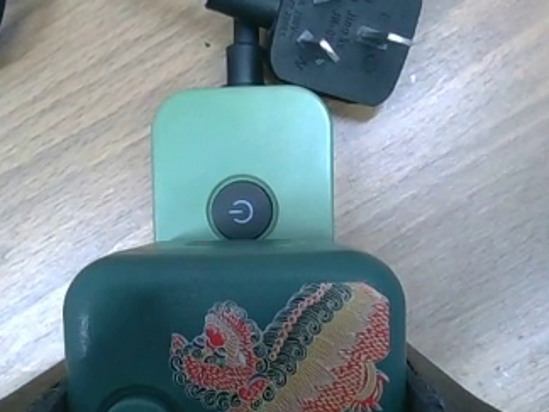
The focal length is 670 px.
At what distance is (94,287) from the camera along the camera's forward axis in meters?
0.108

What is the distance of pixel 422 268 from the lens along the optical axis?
19.2cm

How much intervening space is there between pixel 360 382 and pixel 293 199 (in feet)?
0.222

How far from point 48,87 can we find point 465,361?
14.6cm

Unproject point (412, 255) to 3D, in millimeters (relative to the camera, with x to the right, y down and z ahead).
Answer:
(40, 14, 193)

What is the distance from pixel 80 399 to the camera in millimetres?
106

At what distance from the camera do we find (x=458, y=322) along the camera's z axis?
7.55 inches

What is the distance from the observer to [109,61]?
198 millimetres

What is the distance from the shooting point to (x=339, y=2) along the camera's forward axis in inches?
6.78

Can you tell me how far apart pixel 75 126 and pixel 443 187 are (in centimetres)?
10.8

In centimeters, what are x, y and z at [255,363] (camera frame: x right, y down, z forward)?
(-0.3, 2.5, 10.6)

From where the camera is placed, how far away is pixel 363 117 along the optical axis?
7.63 inches

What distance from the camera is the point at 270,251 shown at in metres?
0.115

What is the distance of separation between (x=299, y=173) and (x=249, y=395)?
0.072 meters

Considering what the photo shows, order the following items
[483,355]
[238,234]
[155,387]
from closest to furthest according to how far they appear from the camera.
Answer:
[155,387]
[238,234]
[483,355]

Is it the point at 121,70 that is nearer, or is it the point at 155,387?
the point at 155,387

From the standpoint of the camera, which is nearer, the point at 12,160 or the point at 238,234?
the point at 238,234
